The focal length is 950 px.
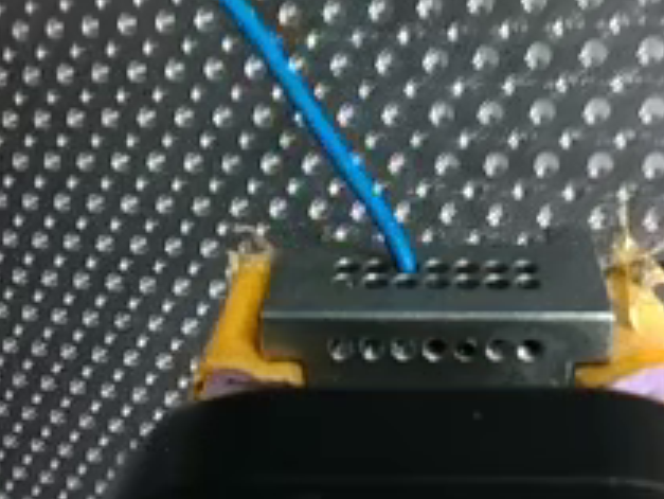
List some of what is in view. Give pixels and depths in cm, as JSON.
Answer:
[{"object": "connector", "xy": [430, 351], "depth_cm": 11.4}]

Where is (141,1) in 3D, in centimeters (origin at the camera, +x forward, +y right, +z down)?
(41.0, -7.9, -10.4)

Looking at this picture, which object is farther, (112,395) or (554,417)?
(112,395)

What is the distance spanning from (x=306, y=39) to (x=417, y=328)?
28.0cm

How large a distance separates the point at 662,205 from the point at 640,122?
0.102 ft

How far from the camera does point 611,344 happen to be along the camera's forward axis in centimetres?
11.1

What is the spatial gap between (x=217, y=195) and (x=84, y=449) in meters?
0.185

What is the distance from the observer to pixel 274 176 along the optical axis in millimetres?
406

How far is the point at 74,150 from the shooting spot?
45.5 cm

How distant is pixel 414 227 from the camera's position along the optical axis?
38.2 cm

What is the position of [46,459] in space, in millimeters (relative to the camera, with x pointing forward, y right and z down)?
(547, -156, 115)

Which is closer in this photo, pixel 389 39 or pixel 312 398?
pixel 312 398

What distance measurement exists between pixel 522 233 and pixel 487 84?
0.193 feet

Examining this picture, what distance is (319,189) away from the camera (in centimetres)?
39.7

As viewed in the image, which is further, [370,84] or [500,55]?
[370,84]

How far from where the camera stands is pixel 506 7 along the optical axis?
1.090 ft

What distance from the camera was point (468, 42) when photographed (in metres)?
0.343

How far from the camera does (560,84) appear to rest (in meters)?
0.332
